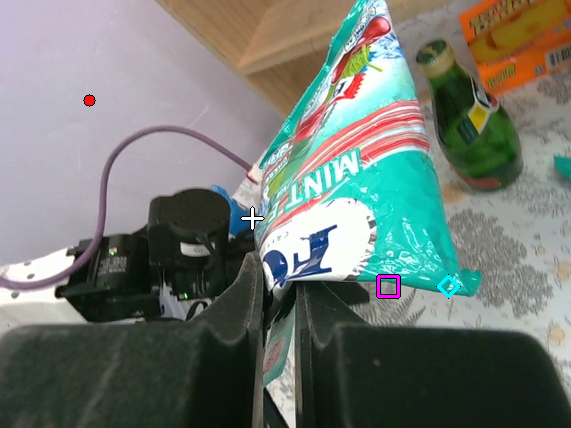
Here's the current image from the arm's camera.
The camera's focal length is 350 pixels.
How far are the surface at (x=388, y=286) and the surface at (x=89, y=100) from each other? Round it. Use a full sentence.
Measured point to point, the surface at (x=388, y=286) and the surface at (x=89, y=100) are 22 inches apart.
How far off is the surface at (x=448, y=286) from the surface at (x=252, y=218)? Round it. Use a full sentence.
The direct distance between the surface at (x=252, y=218) and the surface at (x=448, y=286) works out to 19 inches.
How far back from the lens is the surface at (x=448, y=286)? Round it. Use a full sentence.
From the viewpoint of this photo, the surface at (x=448, y=286) is 4 inches away.
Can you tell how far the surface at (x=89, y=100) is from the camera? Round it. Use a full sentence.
The image puts the surface at (x=89, y=100) at a depth of 23 inches.
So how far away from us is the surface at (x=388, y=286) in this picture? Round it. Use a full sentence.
Seen from the camera, the surface at (x=388, y=286) lies at a depth of 17 inches.
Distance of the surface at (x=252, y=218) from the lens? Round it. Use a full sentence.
In this image, the depth of the surface at (x=252, y=218) is roughly 22 inches.
